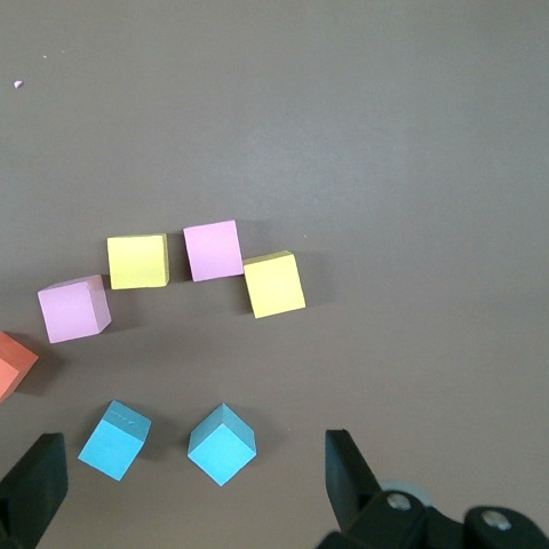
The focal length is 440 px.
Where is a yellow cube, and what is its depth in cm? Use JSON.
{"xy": [272, 275], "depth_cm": 50.3}
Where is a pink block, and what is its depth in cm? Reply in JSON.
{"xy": [74, 305], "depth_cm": 50.8}
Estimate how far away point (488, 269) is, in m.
0.563
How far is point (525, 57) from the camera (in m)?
0.527
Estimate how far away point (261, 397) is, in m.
0.585
